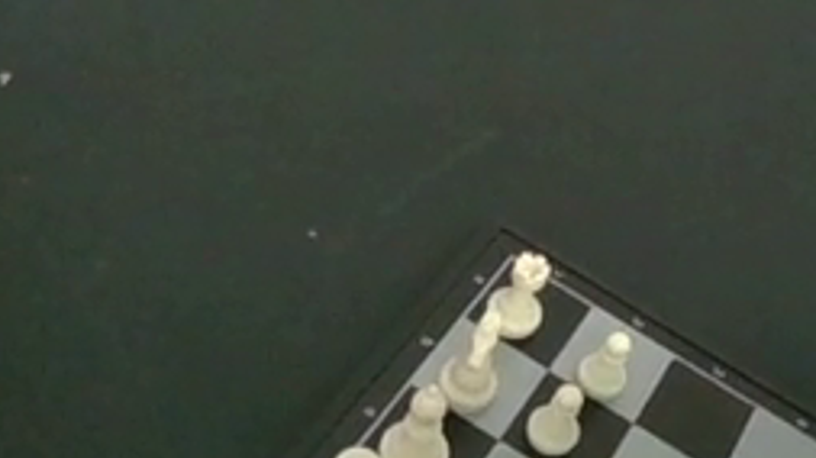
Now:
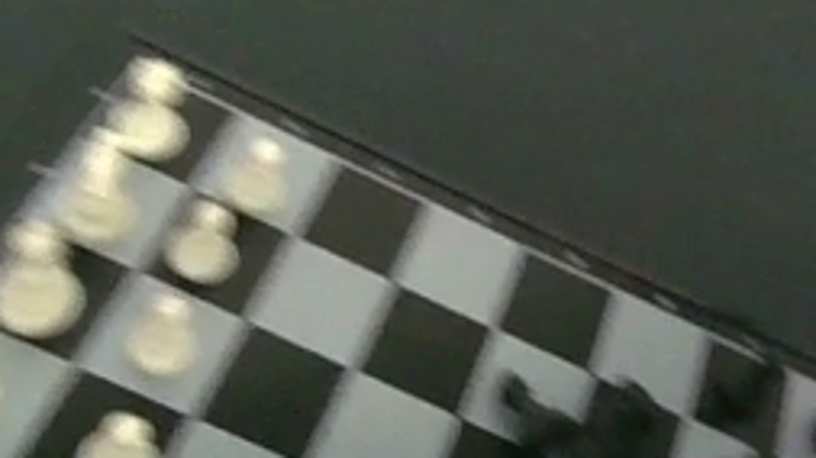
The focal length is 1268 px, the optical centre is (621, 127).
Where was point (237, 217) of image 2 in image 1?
[584, 400]
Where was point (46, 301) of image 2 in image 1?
[423, 457]
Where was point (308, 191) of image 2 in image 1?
[648, 384]
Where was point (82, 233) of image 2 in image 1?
[455, 401]
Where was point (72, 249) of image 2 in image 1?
[447, 414]
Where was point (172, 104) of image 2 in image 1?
[536, 293]
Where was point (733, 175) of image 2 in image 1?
out of view
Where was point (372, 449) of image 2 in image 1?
out of view
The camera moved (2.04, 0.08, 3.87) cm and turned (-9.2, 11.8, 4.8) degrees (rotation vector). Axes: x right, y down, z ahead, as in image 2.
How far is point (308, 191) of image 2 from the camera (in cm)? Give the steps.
Match in image 1: (648, 384)
Lens distortion: small
With the camera's turn undone = (648, 384) rotated by (9.2, -11.8, -4.8) degrees = (399, 187)
Disparity in x = 399 − 308 = 91 px
Pixels from centre = 399 − 621 = -222 px
Depth = (focal length × move right − pixels from centre × move ahead) ÷ disparity = (1268 × 2.04 − (-222) × 3.87) ÷ 91 = (2586.72 − (-859.14)) ÷ 91 = 3445.86 ÷ 91 = 37.9 cm
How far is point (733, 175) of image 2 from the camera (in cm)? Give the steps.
Match in image 1: out of view, so can't triangulate
Depth by eye ≈ 47.2 cm
